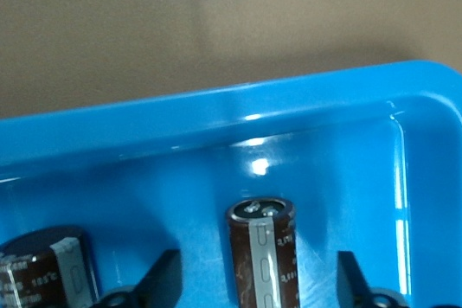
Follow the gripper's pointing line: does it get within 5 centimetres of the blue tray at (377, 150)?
No
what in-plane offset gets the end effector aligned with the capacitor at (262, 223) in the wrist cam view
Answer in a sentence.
To point right at the capacitor at (262, 223), I need to shift 0.4 centimetres right and 3.7 centimetres up.
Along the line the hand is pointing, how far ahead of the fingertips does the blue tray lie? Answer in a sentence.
Looking down the gripper's axis, the fingertips are behind the blue tray by 0.6 centimetres.
